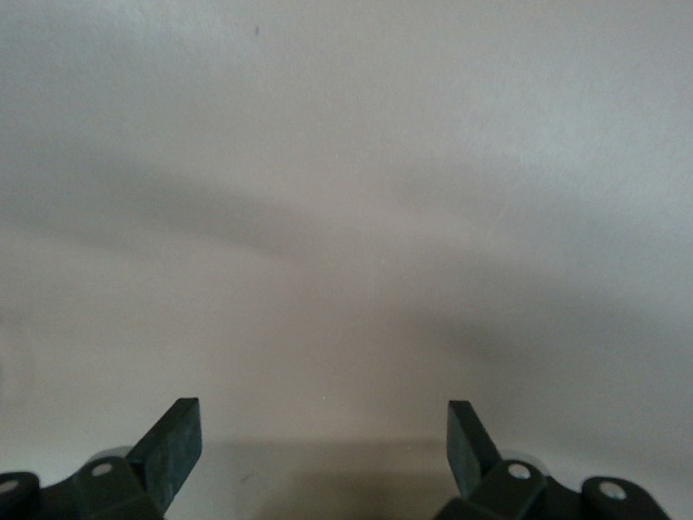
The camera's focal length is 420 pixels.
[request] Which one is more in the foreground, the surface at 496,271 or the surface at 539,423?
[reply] surface at 496,271
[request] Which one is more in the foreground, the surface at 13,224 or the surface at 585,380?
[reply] surface at 13,224
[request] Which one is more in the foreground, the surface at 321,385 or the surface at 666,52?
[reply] surface at 666,52
